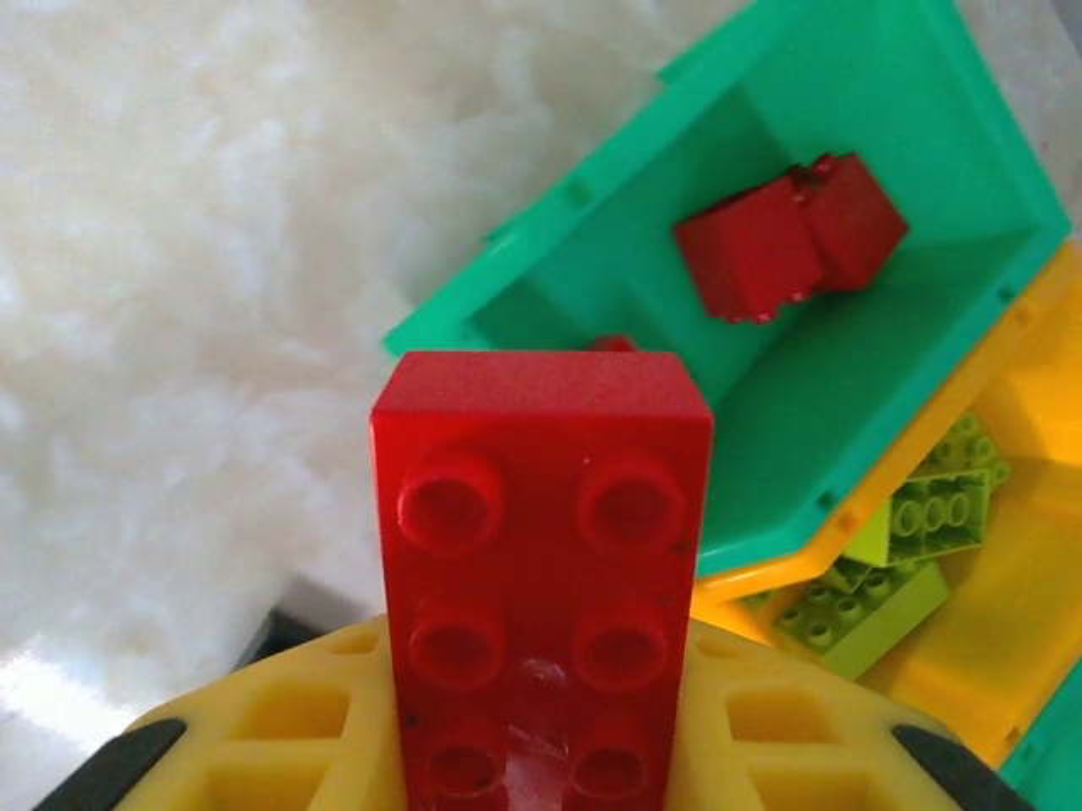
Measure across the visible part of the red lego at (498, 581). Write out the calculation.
Actual size ≈ 2.7 cm
Endpoints: (386, 581), (690, 581)
Size in pixels = 690 - 386 = 304 px
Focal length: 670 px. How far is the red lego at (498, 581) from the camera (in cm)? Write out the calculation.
Depth = focal length · actual size / size in pixels = 670 · 2.7 / 304 = 6.0 cm
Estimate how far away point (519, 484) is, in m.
0.056
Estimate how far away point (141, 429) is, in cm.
20.6
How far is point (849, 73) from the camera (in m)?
0.214
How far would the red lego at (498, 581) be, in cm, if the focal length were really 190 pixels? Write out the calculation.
Depth = focal length · actual size / size in pixels = 190 · 2.7 / 304 = 1.7 cm
